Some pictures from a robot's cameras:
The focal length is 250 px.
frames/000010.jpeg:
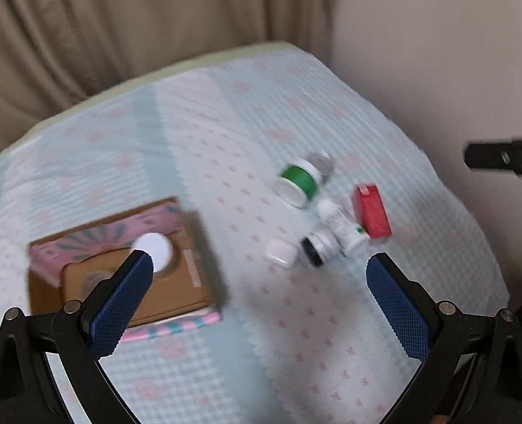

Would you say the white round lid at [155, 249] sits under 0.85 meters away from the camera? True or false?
true
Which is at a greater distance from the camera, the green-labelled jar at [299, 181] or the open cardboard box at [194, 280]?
I'd go with the green-labelled jar.
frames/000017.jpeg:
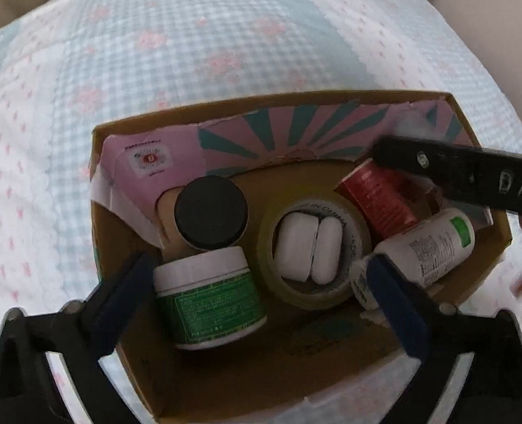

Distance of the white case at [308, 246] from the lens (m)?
Close to 0.205 meters.
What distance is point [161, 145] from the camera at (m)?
Maybe 0.153 meters.
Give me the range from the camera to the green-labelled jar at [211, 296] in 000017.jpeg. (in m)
About 0.140 meters from the camera.
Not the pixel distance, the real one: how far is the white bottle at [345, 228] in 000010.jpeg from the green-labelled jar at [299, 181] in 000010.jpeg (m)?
Around 0.107 meters, point to point.
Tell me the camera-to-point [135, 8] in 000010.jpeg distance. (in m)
I'd say 0.493 meters.
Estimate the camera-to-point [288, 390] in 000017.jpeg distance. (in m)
About 0.107 meters from the camera.
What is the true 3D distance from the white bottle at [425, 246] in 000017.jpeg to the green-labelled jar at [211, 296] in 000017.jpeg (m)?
Approximately 0.147 meters.
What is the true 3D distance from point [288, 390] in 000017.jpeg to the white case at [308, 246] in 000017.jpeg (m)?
The distance is about 0.120 meters.
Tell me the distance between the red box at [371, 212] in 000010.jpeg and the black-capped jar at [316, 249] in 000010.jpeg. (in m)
0.117 meters
